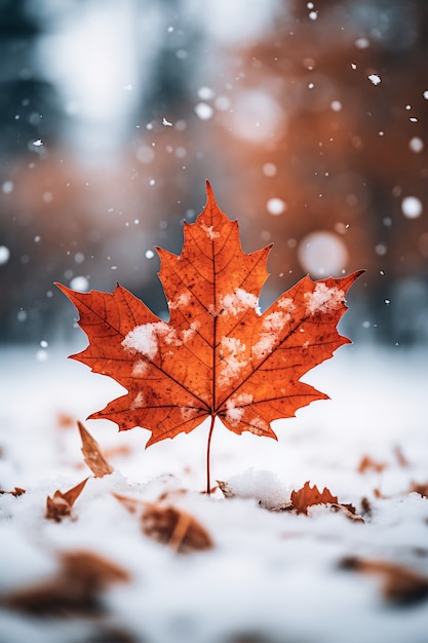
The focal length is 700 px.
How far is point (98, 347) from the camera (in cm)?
24.4
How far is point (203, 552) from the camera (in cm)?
19.6
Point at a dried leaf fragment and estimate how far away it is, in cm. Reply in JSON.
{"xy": [70, 587], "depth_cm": 17.9}
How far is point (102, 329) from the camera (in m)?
0.244
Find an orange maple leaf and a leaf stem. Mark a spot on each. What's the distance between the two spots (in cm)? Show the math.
Orange maple leaf: pixel (211, 339), depth: about 24.9 cm
Leaf stem: pixel (208, 456), depth: about 24.7 cm
Offset in the image plane: about 4.1 cm
Depth offset = 24.9 - 24.7 = 0.2 cm
Straight-line distance = sqrt(offset in the image plane^2 + depth offset^2) = sqrt(4.1^2 + 0.2^2) = 4.1 cm
